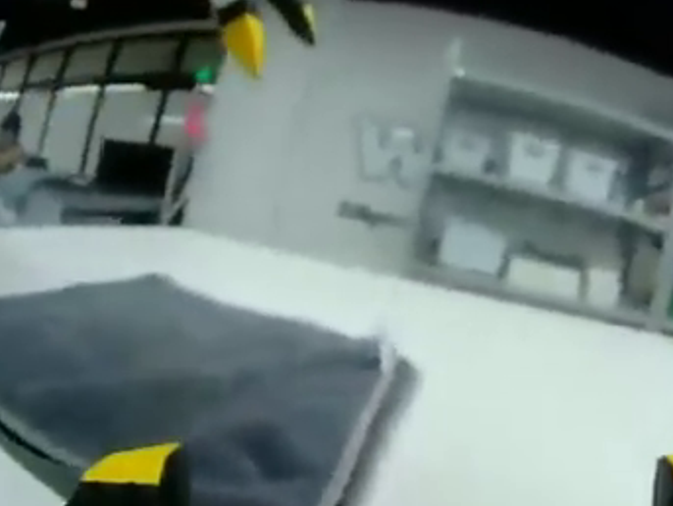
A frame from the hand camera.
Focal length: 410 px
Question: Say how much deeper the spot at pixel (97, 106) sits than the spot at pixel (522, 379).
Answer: It's 3.52 m deeper.

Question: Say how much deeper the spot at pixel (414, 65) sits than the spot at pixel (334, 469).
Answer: It's 2.54 m deeper.

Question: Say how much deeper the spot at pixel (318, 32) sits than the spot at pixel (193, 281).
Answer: It's 2.18 m deeper.

